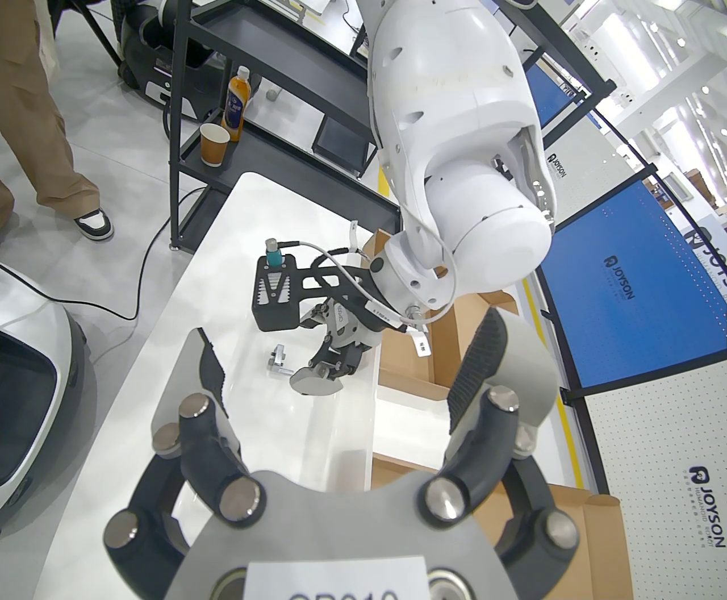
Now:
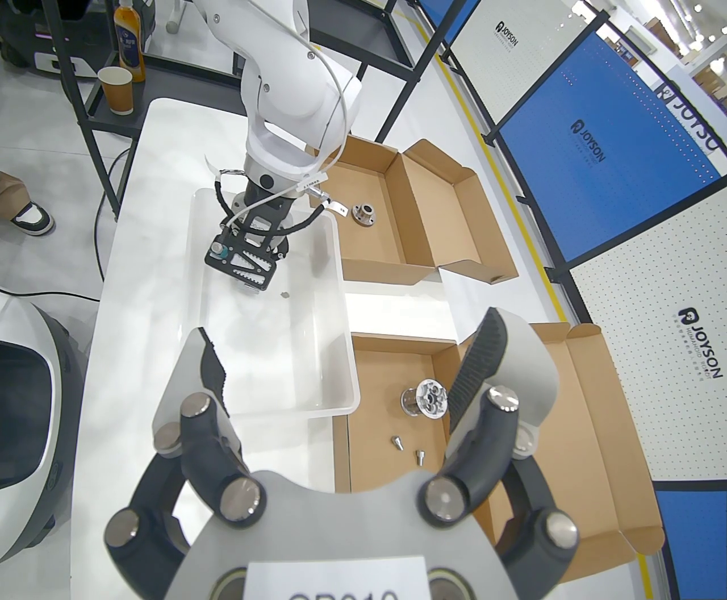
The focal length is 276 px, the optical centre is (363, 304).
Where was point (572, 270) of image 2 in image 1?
[587, 398]
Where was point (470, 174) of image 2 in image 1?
[509, 299]
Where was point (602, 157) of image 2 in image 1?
[631, 295]
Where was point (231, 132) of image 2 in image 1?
[303, 214]
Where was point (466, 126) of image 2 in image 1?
hidden
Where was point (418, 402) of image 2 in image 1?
hidden
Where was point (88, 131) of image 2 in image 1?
[175, 171]
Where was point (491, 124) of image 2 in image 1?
hidden
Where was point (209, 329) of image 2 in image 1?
[233, 411]
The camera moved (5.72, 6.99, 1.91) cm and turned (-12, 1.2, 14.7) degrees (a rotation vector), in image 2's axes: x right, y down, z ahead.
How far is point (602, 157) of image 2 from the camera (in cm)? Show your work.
Same point in image 1: (631, 295)
Lens distortion: too large to triangulate
Depth by eye: about 144.0 cm
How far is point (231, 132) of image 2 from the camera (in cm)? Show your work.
Same point in image 1: (303, 214)
Lens distortion: too large to triangulate
Depth by eye: about 49.6 cm
